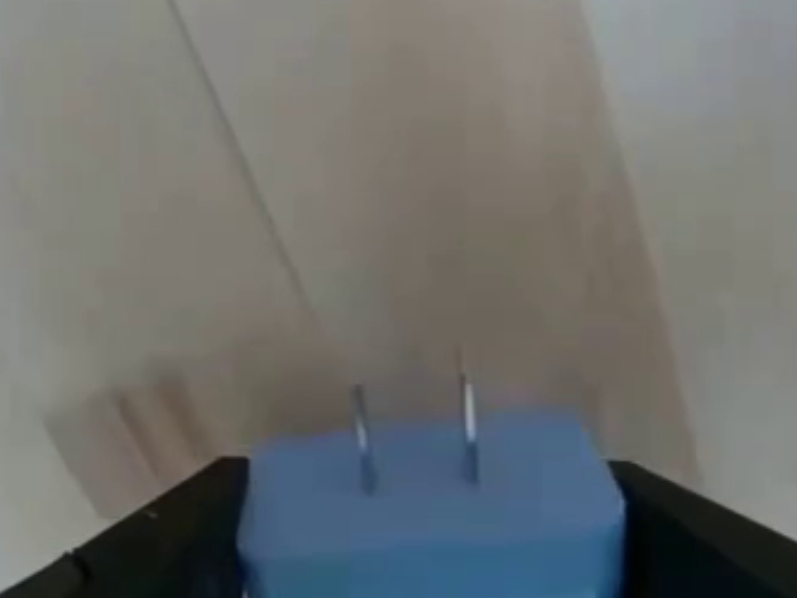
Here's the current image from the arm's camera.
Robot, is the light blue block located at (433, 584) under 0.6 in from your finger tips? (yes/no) no
